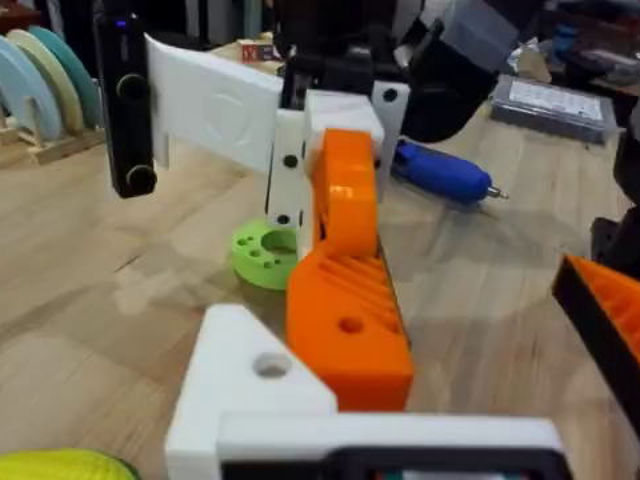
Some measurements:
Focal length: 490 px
Input: What is the depth value of the spot at (x=323, y=436)?
Output: Around 11.1 centimetres
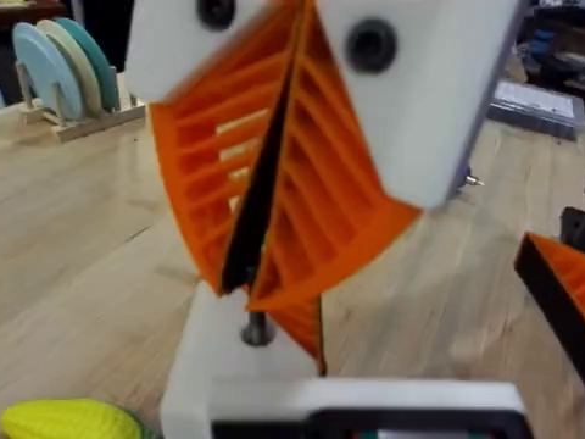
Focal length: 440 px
Input: What is the depth value of the spot at (x=302, y=416)?
Output: Around 9.8 centimetres
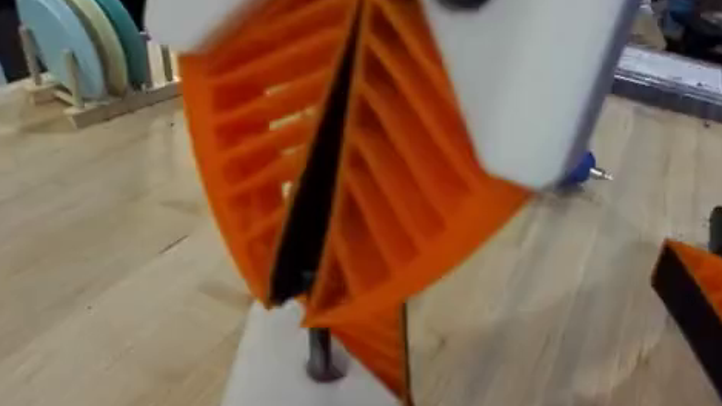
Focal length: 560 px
Input: What is the depth value of the spot at (x=445, y=317)?
Output: Around 38.9 centimetres
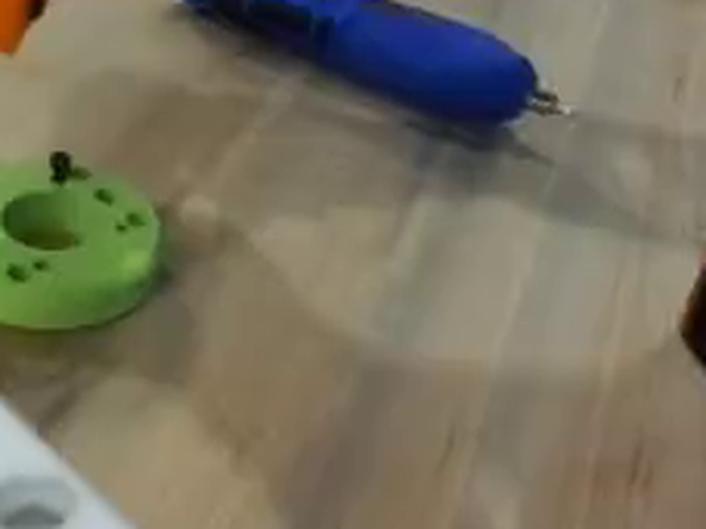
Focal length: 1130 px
Input: What is the depth value of the spot at (x=289, y=10)?
Output: Around 58.6 centimetres
